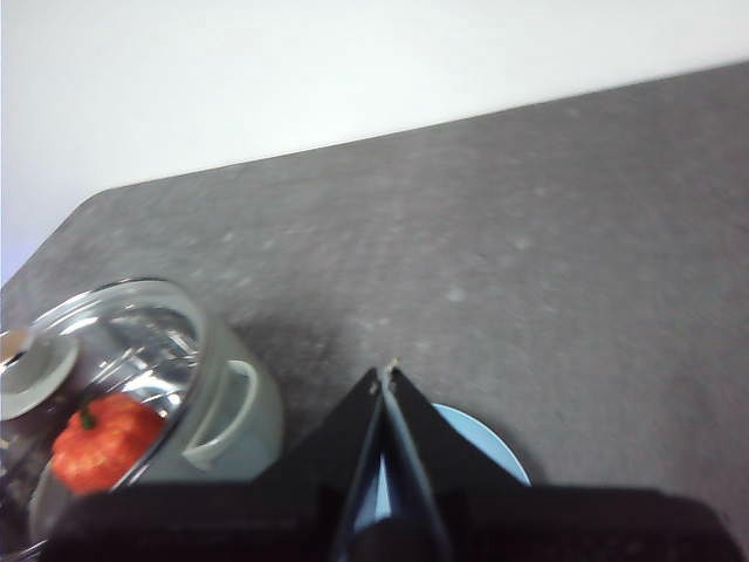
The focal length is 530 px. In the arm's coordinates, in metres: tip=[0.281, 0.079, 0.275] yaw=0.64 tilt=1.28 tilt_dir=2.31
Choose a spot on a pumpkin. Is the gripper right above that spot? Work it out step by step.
Pumpkin: at (105, 439)
Spot straight below the gripper: below the picture
Gap right in the picture ≈ -0.256 m
Gap up in the picture ≈ 0.136 m
Picture right, in the arm's axes = (cos(yaw), sin(yaw)) = (cos(0.64), sin(0.64)) = (0.802, 0.597)
Picture up, in the arm's axes = (-sin(yaw), cos(yaw)) = (-0.597, 0.802)
Move = gap right × picture right + gap up × picture up = -0.256 × (0.802, 0.597) + 0.136 × (-0.597, 0.802) = (-0.287, -0.044) m
Goal = tip + move = (0.281, 0.079) + (-0.287, -0.044) = (-0.006, 0.035) m
Distance to move = √((-0.287)² + (-0.044)²) = 0.290 m
Lined up (within 0.02 m)? 0.290 ≥ 0.02, so no
